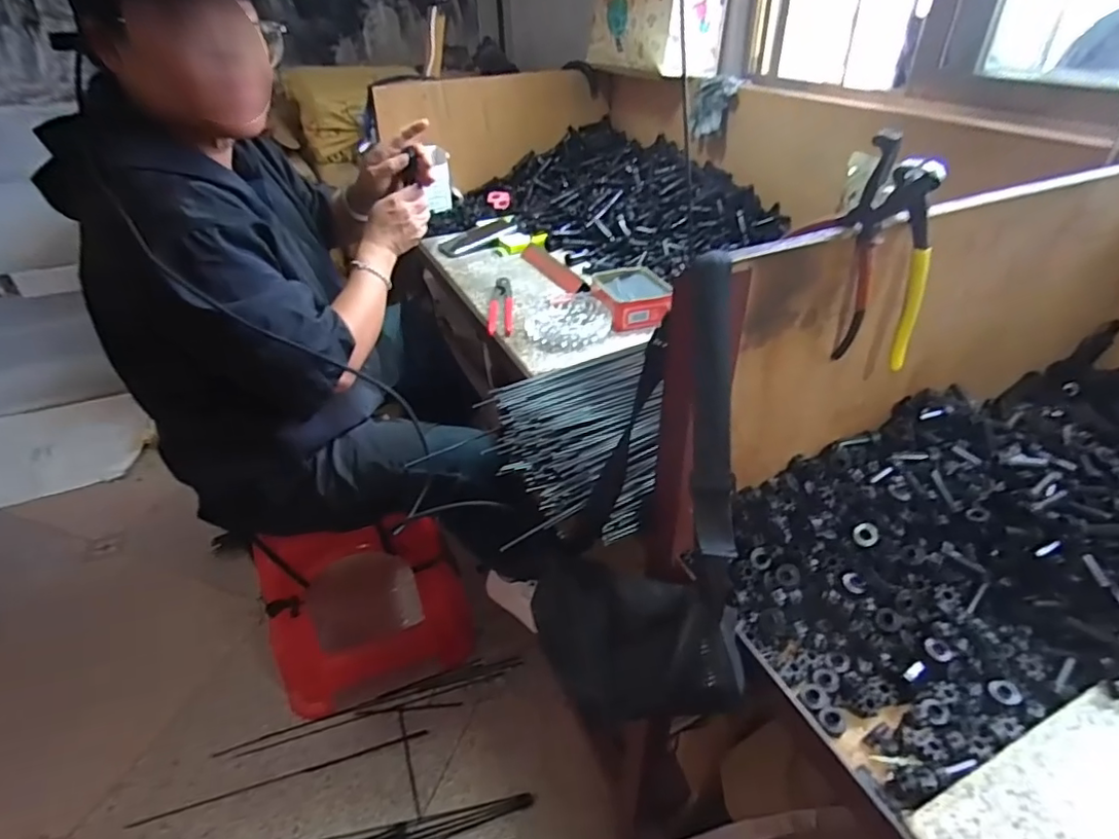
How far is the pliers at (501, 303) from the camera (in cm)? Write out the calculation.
Edge pixels: (504, 277), (503, 336)
True size across the view: about 9.8 cm
Apparent size = sqrt((504 - 503)^2 + (336 - 277)^2) = 59 px
Focal length: about 590 px
Distance from the camera = focal length * true size / apparent size = 590 * 9.8 / 59 = 98.0 cm
